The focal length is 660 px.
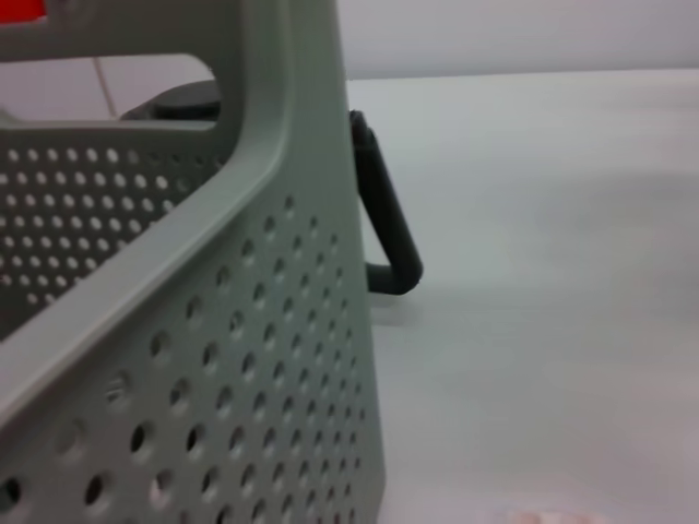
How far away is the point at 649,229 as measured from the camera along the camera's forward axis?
0.384 meters

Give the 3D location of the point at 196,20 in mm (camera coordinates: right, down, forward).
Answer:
(-47, -79, 214)

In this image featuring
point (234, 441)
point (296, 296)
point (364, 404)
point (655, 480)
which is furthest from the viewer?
point (655, 480)

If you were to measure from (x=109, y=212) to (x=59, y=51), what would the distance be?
0.211ft

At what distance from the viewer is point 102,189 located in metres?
0.271

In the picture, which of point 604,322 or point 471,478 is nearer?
point 471,478

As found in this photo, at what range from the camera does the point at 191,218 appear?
0.103 meters

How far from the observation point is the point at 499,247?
15.36 inches

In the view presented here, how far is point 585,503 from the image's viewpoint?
0.767 feet

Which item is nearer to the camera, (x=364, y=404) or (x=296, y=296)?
(x=296, y=296)

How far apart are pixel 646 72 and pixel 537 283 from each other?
38.5 centimetres

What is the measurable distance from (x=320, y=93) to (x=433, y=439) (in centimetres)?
16.4

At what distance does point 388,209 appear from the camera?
12.12 inches

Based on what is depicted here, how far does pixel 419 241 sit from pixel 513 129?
0.195m

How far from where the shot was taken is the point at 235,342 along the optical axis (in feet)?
0.413

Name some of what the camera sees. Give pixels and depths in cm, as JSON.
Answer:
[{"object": "bin wall", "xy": [218, 361], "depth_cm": 12.1}]

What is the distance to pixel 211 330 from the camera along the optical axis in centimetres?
11.8

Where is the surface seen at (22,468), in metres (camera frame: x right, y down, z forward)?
(-0.039, 0.024, 0.081)
